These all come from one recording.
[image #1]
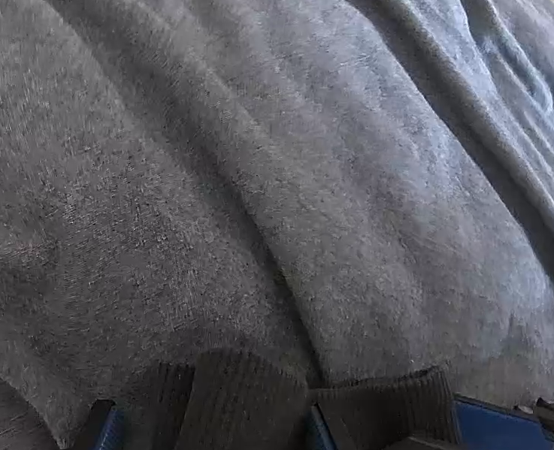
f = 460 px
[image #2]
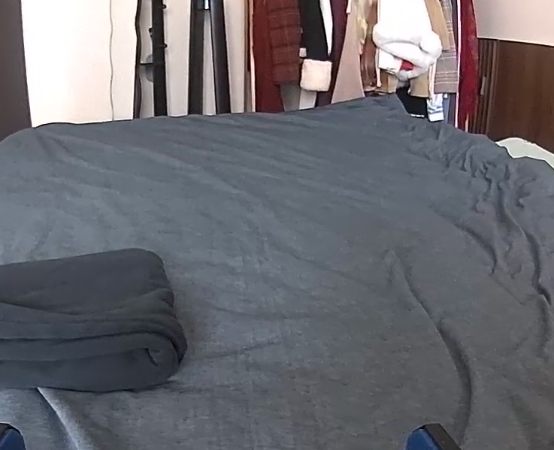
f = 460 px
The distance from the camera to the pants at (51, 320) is 37.5 cm.
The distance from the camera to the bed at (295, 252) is 65.9 cm.
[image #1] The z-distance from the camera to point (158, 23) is 12.6 cm.
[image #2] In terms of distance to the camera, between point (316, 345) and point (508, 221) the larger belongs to point (508, 221).
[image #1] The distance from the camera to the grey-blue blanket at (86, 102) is 10.6 cm.
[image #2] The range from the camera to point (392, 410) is 36.6 cm.
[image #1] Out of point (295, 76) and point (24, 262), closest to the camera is point (24, 262).
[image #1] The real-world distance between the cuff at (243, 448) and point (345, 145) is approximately 10.7 cm.
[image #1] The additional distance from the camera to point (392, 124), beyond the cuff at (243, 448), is 8.0 cm.
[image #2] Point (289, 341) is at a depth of 45.9 cm.
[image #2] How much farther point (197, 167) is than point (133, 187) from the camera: 15.3 cm.
